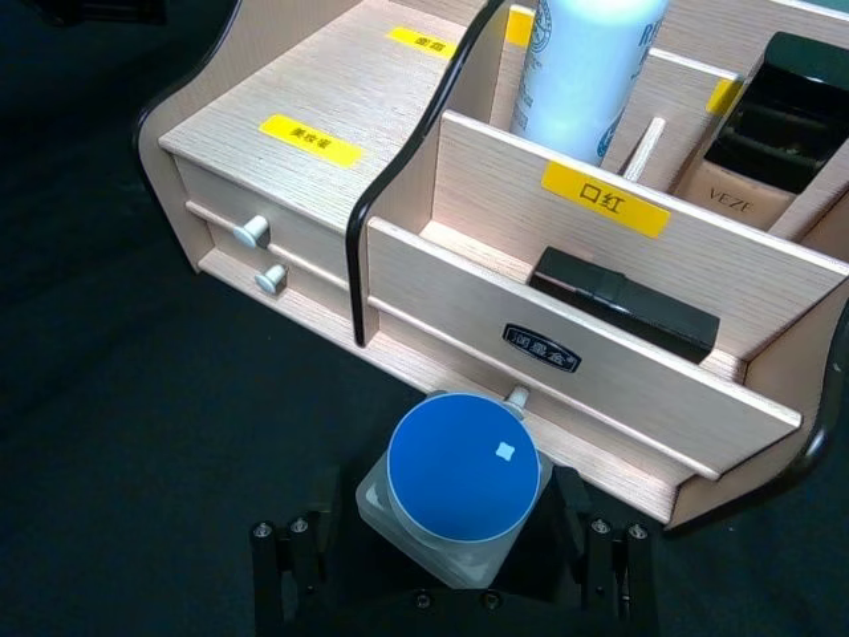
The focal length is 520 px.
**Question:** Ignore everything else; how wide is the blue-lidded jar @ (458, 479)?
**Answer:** The width of the blue-lidded jar @ (458, 479) is 5.3 cm.

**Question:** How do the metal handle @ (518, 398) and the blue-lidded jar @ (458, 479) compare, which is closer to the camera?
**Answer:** Of the blue-lidded jar @ (458, 479) and the metal handle @ (518, 398), the one nearer the lens is the blue-lidded jar.

